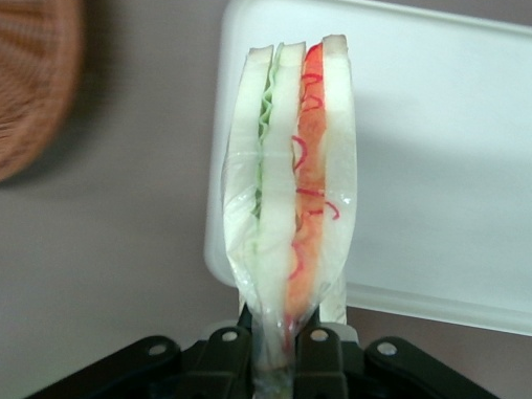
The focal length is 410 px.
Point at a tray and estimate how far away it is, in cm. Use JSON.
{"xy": [504, 218], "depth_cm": 36.3}
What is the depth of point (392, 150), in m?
0.351
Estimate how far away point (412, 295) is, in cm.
39.1
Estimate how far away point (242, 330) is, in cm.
12.1
